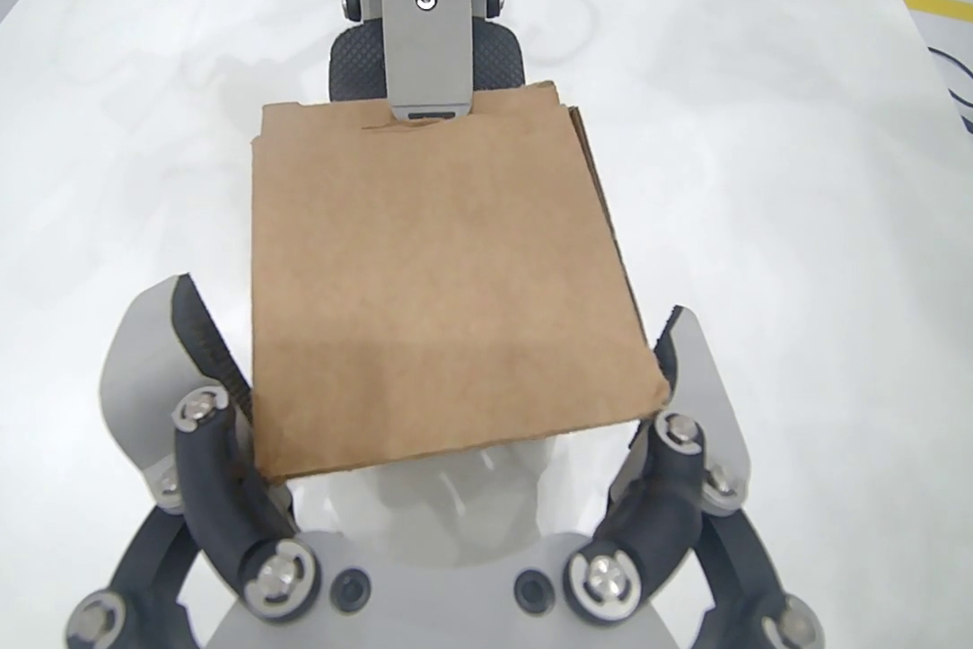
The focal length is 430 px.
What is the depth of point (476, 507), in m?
0.148
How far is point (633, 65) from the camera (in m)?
0.235
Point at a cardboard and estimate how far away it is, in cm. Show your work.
Pixel: (440, 285)
Edges: (252, 297), (612, 236)
Size in pixels = sqrt((612 - 252)^2 + (297 - 236)^2) = 365 px
True size: about 8.6 cm
Depth = focal length * true size / size in pixels = 430 * 8.6 / 365 = 10.1 cm
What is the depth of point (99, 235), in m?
0.189
